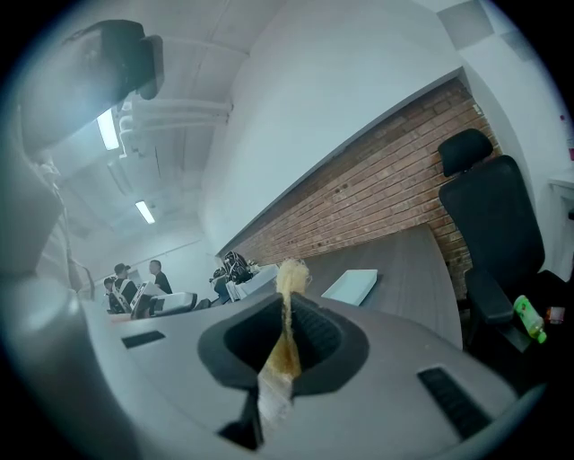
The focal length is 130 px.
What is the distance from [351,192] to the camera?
908 millimetres

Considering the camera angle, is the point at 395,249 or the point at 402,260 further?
the point at 395,249

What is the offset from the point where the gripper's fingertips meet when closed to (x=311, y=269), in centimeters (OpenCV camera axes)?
(20.1, 26.7, 86.0)

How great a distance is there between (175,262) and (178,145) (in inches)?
125.98

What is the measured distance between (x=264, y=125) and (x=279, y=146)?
12.15 inches

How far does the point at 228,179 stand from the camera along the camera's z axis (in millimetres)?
1836

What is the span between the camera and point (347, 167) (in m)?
0.868

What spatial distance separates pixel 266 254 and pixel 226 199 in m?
1.085

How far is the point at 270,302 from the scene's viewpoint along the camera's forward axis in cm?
9.0

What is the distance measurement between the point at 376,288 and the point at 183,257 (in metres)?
4.529

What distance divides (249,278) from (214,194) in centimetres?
172.9

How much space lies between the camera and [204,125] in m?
1.382

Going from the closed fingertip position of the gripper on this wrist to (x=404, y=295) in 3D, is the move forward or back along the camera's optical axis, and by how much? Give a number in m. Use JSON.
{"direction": "forward", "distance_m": 0.203}

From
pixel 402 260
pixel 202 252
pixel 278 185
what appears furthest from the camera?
pixel 202 252

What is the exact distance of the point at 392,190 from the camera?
710 mm

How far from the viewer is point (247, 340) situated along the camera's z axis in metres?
0.066

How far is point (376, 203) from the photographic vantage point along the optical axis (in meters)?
0.806

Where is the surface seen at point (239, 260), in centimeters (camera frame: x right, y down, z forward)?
(-63.9, 47.2, 177.8)

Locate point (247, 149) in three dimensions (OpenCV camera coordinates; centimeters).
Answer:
(-42.3, -85.2, 134.8)

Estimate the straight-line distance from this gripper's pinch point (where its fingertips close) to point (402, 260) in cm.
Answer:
63.0

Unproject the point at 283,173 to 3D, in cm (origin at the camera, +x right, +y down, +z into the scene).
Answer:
(-1.3, -45.2, 111.2)

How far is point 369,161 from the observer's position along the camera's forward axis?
751 mm

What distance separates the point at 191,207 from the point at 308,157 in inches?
158.46

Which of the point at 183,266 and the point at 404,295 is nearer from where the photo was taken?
the point at 404,295

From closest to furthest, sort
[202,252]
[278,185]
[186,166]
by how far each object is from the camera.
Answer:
[278,185] < [186,166] < [202,252]

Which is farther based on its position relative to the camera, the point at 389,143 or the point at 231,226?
the point at 231,226

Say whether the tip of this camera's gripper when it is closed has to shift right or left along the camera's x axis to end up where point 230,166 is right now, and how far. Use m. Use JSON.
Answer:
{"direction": "left", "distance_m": 0.734}
